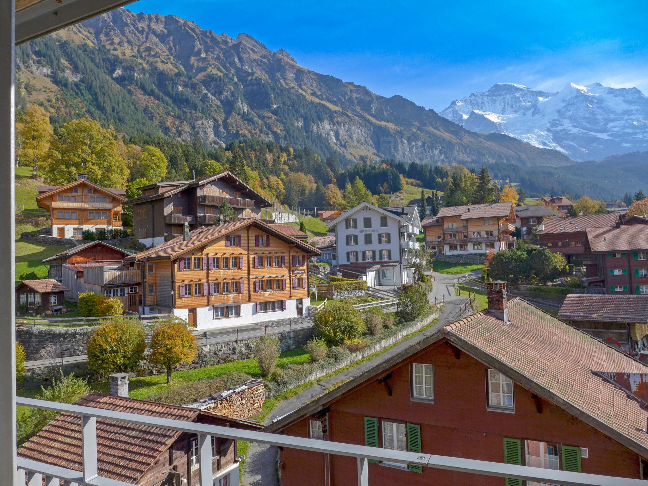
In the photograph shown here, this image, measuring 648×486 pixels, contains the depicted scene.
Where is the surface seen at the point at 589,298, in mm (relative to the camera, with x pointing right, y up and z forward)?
(18045, -3789, 30578)

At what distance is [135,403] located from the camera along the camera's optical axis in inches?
508

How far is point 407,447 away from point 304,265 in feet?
80.9

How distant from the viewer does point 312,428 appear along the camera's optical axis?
13555 mm

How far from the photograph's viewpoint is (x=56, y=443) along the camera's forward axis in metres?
11.7

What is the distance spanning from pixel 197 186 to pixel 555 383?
128 ft

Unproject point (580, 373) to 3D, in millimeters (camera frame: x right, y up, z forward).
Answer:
(6909, -3525, 12141)

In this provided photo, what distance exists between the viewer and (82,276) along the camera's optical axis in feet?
106

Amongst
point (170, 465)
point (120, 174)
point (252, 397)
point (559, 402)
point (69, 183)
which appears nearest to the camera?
point (559, 402)

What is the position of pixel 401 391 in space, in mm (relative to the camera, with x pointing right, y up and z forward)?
(2115, -4070, 12320)

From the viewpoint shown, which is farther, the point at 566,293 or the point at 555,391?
the point at 566,293

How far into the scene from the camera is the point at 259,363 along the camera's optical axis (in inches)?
961

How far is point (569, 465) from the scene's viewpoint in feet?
32.6

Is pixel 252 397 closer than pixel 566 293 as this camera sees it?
Yes

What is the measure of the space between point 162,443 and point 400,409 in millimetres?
6230

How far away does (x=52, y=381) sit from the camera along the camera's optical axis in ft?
72.4

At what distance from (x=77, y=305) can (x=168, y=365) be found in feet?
44.8

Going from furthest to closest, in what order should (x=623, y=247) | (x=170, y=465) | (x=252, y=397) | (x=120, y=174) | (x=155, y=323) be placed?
(x=120, y=174) > (x=623, y=247) > (x=155, y=323) > (x=252, y=397) > (x=170, y=465)

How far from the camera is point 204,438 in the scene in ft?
7.22

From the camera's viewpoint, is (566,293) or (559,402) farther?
(566,293)

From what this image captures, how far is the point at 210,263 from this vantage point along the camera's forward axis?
31.0 m

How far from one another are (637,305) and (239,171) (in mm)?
61307

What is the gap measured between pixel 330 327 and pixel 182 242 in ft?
38.7
